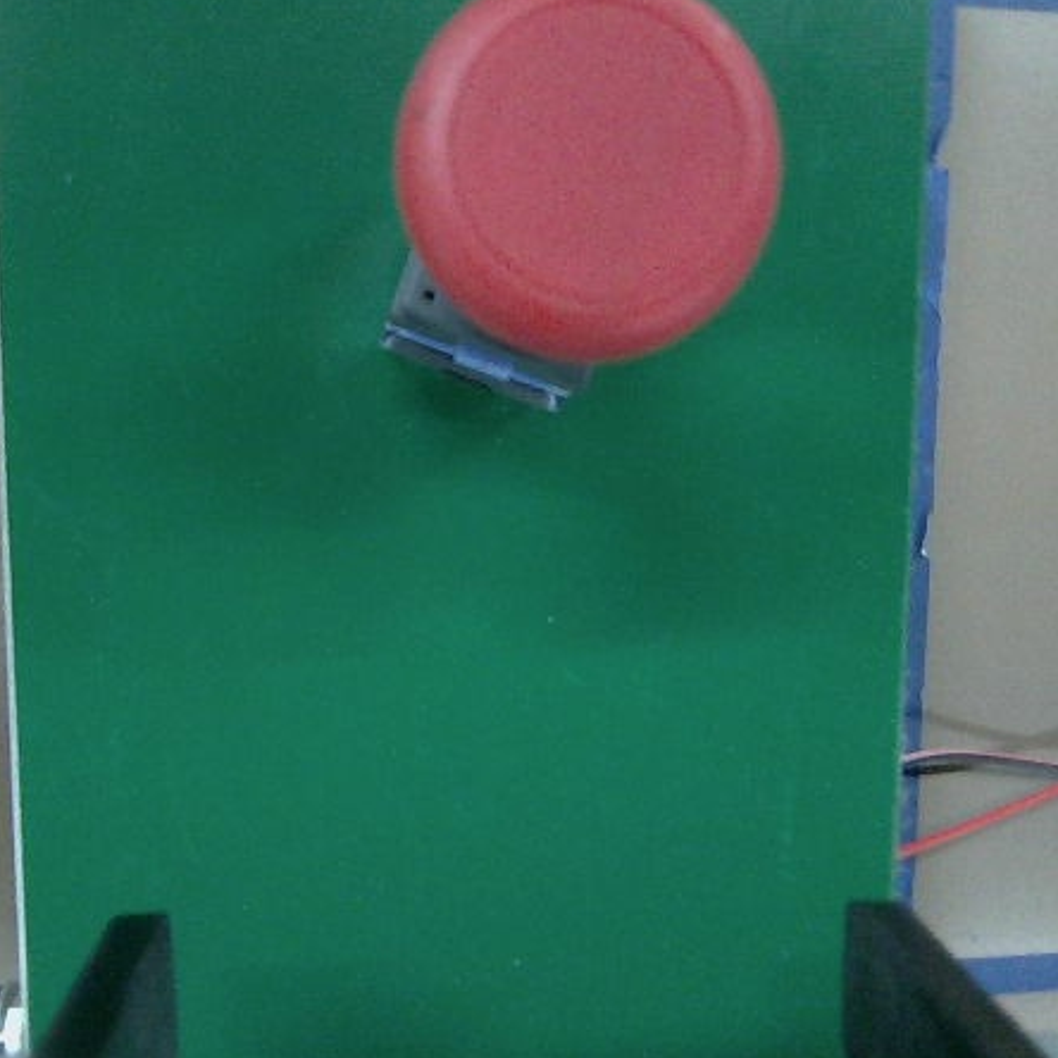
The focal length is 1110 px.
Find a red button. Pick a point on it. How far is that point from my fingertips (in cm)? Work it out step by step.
Where the fingertips would meet: pixel (500, 933), depth ≈ 16.0 cm
Red button: pixel (587, 163), depth ≈ 12.6 cm
Ahead = object depth - fingertip depth = 12.6 - 16.0 = -3.4 cm
Right of the fingertips ≈ 0.7 cm
Down from the fingertips ≈ -10.0 cm
Total distance = sqrt(ahead^2 + right^2 + down^2) = sqrt((-3.4)^2 + 0.7^2 + (-10.0)^2) = 10.6 cm
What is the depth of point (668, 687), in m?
0.186
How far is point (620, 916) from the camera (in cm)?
18.9
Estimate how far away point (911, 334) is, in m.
0.183
